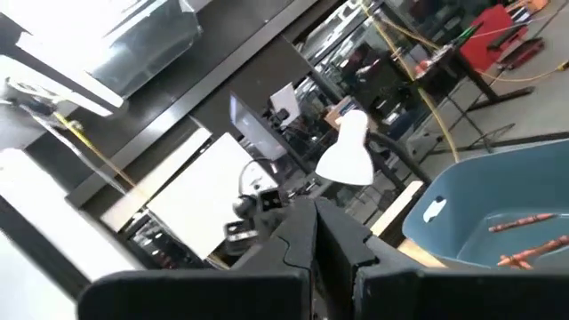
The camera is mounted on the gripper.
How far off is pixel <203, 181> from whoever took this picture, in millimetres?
Roughly 3440 mm from the viewpoint.
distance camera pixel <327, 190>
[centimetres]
About 110.1 cm.
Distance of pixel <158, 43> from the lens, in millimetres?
Its depth is about 3030 mm.
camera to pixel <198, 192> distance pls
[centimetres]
Pixel <198, 192> sits about 342.6 cm away.
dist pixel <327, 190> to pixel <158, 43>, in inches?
I'd say 110.8 in.
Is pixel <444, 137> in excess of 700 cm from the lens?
No.
